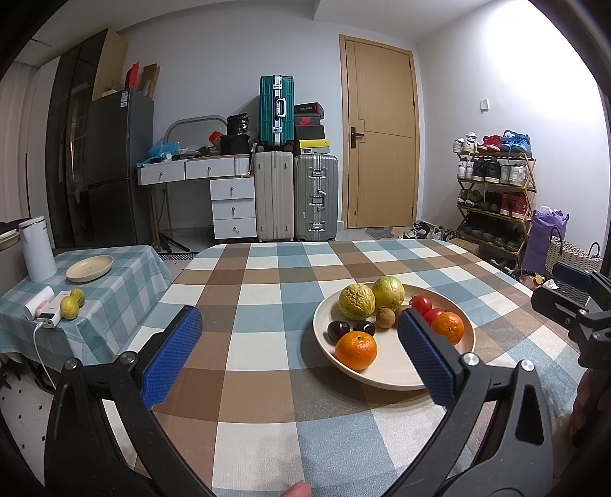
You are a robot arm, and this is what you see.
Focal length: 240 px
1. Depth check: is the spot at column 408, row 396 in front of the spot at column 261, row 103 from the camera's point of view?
Yes.
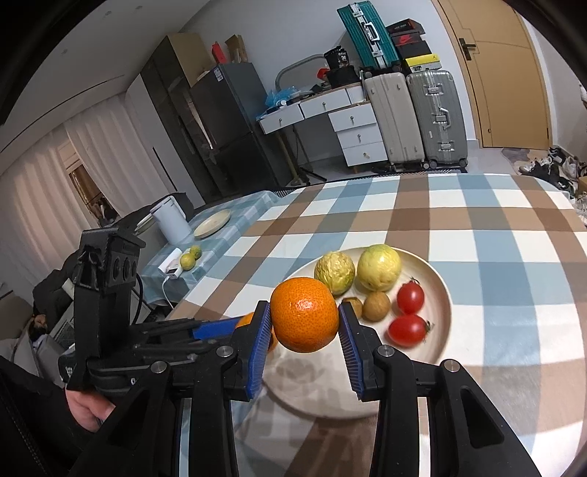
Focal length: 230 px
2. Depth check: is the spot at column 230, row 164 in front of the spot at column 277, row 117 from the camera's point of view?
No.
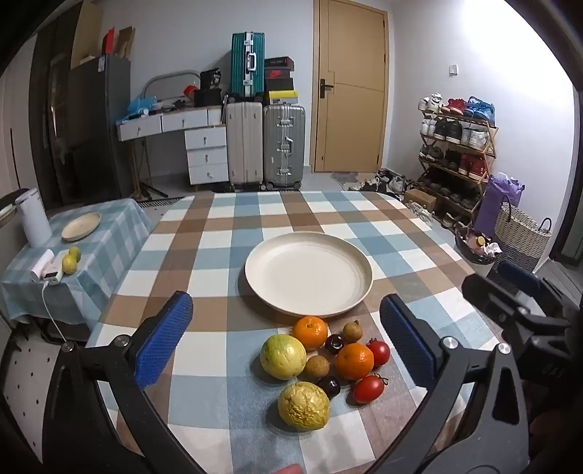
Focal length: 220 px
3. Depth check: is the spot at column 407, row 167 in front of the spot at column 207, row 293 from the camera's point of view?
No.
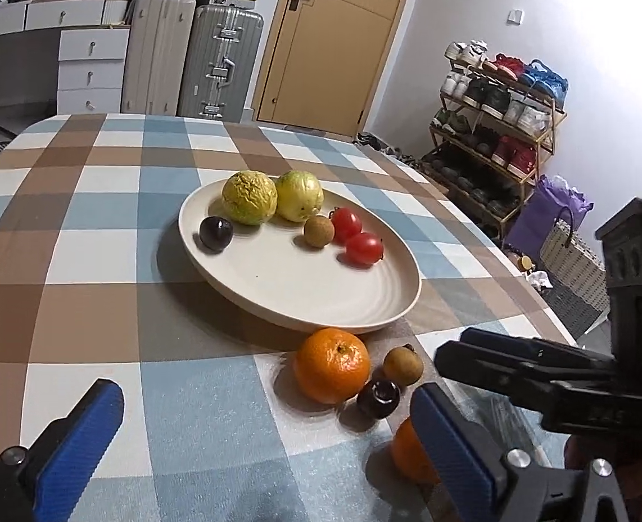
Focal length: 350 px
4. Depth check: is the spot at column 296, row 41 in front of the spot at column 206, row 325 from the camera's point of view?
No.
